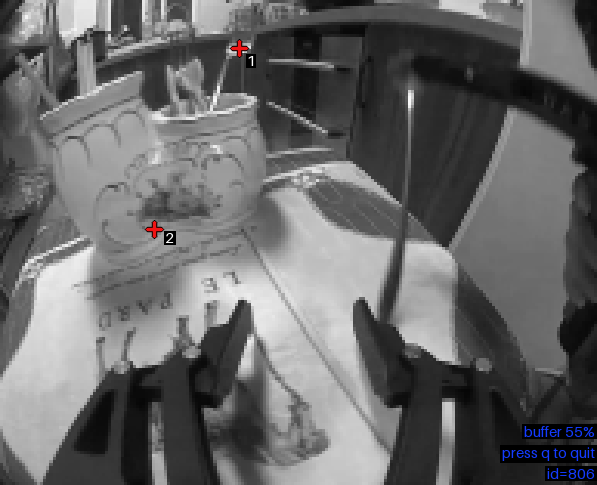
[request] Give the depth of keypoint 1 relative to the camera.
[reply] That's 172 mm.
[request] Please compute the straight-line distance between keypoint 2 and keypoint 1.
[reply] Just about 181 mm.
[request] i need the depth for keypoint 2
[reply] The camera is 165 mm from keypoint 2.
